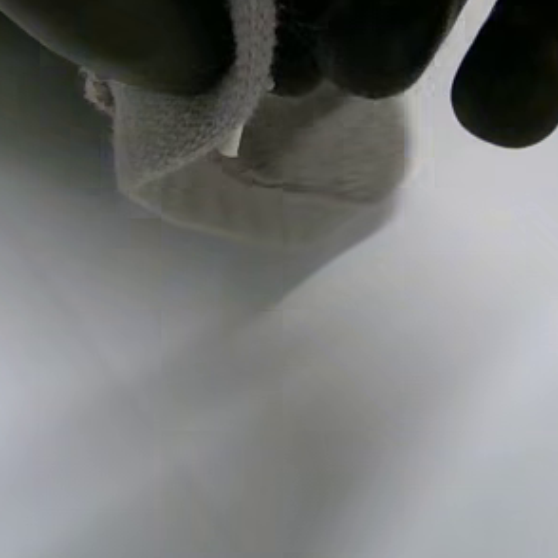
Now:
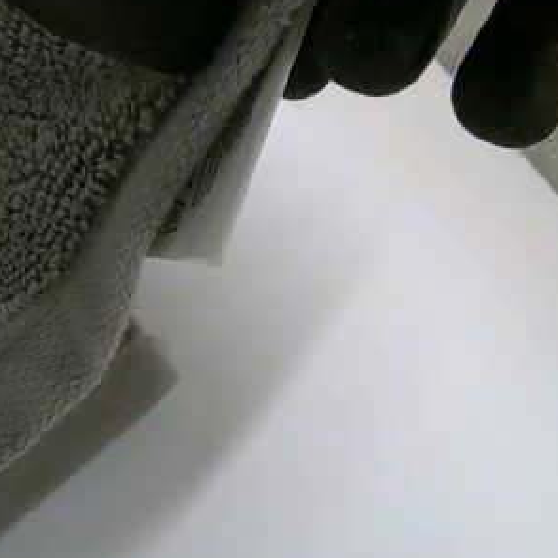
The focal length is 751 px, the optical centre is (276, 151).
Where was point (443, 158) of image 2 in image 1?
out of view
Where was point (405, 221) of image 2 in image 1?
out of view
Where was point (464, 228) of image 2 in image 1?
out of view
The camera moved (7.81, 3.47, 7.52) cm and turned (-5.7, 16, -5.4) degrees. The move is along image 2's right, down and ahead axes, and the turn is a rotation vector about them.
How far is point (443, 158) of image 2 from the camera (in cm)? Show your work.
Match in image 1: out of view, so can't triangulate
Depth by eye ~ 49.2 cm
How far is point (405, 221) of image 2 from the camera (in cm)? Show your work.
Match in image 1: out of view, so can't triangulate
Depth by eye ~ 43.5 cm
